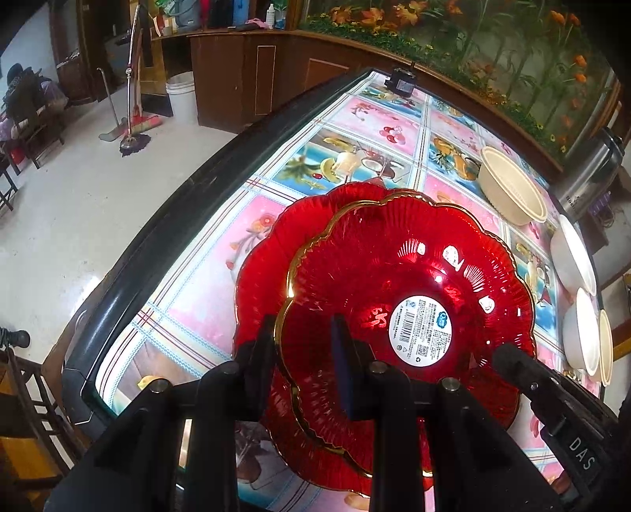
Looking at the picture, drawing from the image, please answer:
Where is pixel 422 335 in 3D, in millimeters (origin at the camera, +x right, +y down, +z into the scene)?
(71, 46, 128)

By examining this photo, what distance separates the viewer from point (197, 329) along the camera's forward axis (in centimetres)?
14.5

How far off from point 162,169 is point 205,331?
56.93 inches

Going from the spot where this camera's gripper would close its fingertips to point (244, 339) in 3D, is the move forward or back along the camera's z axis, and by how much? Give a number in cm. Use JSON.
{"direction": "back", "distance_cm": 2.7}

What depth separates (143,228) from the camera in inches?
7.30

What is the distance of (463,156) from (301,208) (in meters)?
0.348

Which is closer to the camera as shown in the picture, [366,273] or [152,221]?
[366,273]

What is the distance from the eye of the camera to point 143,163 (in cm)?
123.0

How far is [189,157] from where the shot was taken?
1.278 m

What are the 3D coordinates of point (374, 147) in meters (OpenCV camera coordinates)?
(0.089, -0.138, 0.272)

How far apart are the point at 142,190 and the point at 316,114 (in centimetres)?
125.7

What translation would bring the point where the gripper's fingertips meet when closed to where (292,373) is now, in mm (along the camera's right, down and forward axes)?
(-5, 16, -33)

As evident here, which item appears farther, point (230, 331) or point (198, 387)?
point (230, 331)

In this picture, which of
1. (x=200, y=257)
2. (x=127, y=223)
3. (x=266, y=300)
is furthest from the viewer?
(x=127, y=223)

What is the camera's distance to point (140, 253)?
16.5cm

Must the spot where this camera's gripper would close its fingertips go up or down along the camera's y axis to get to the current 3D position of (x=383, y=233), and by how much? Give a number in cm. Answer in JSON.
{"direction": "up", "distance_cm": 5.0}

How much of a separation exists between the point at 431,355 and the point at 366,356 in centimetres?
6.8

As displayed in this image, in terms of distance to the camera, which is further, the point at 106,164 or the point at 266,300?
the point at 106,164

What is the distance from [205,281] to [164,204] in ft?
0.328

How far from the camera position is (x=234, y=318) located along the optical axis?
153mm

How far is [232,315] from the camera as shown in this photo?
15.4 cm

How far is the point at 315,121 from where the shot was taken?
287 millimetres

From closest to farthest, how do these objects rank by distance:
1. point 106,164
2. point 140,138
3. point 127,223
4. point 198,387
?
1. point 198,387
2. point 127,223
3. point 106,164
4. point 140,138

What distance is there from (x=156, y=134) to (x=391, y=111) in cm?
175.1

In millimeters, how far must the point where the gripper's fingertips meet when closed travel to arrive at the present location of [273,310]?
23

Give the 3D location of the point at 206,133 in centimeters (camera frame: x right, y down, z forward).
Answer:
(-66.3, -85.8, 141.7)

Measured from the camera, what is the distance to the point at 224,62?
996 millimetres
